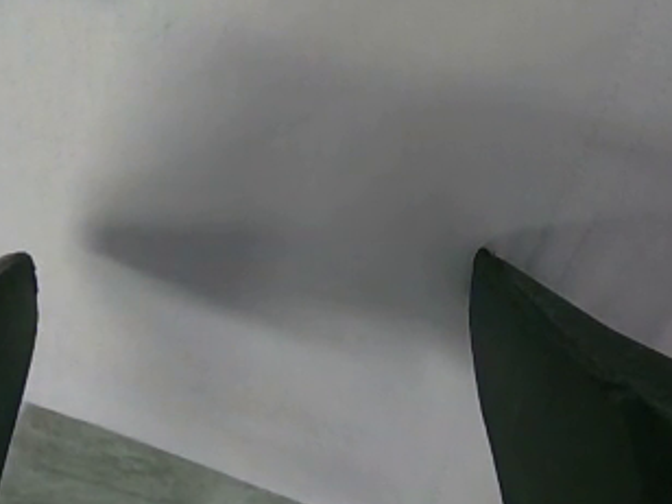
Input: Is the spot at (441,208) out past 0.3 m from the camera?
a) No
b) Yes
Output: a)
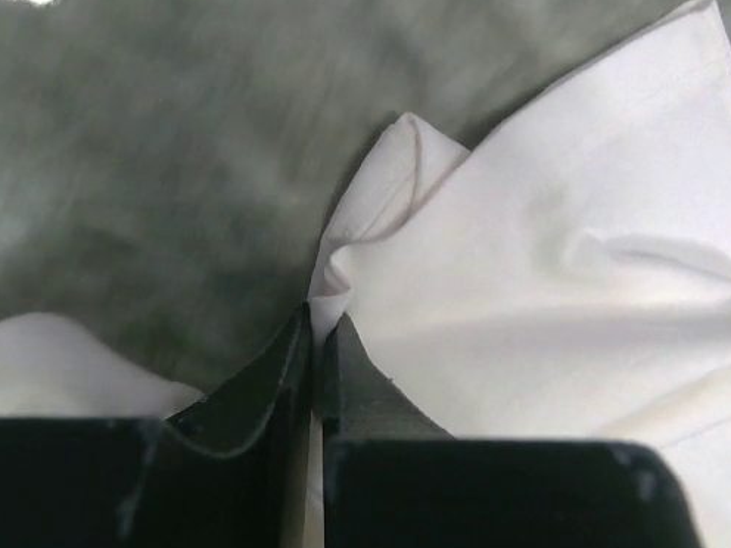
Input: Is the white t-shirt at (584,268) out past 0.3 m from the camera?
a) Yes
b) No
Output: b)
